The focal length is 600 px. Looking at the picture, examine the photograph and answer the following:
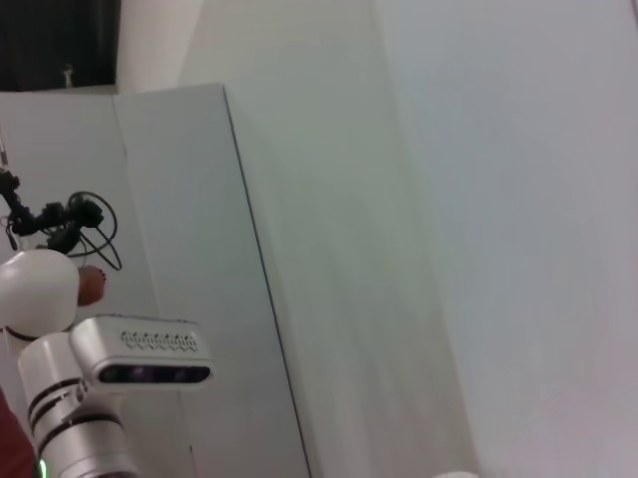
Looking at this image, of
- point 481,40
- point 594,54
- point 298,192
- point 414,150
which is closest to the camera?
point 594,54

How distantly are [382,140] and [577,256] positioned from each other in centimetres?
49.7

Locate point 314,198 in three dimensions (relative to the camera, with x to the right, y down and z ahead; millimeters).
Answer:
(-26, -95, 1361)

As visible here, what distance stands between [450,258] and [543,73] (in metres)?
0.295

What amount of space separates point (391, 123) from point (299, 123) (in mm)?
389

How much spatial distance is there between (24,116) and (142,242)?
0.458 m

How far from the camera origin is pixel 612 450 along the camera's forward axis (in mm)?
628

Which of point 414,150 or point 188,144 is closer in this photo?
point 414,150

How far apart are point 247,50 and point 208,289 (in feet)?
2.214

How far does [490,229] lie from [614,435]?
26.3 centimetres

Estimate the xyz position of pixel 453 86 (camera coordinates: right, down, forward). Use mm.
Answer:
(158, -193, 756)

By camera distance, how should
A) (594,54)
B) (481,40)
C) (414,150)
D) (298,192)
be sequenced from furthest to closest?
(298,192)
(414,150)
(481,40)
(594,54)

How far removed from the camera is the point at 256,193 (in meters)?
1.707

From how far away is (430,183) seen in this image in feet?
2.762

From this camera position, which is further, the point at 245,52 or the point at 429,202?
the point at 245,52

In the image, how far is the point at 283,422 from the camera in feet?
5.876

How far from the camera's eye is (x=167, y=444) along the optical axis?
1.749m

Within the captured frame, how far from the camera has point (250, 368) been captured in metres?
1.779

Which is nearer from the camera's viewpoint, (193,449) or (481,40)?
(481,40)

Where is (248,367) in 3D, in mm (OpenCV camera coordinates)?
(-227, 375, 1777)

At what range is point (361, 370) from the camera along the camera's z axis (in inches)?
51.73

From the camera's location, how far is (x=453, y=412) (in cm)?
101.1

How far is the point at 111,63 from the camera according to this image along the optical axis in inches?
153.15
